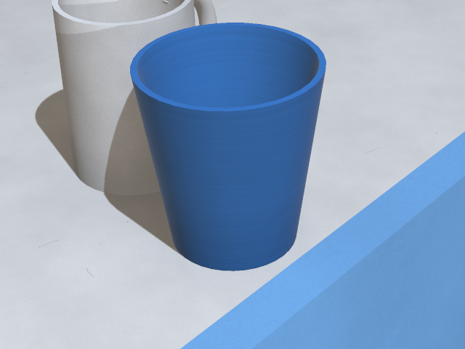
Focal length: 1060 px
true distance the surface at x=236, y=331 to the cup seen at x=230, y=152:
249 millimeters.
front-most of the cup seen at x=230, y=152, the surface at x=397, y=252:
The surface at x=397, y=252.
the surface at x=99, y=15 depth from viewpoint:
559 millimeters.
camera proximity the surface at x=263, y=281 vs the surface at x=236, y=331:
The surface at x=236, y=331.
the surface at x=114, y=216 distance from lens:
530 millimeters.
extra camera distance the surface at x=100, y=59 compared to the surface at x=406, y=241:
277 millimeters.
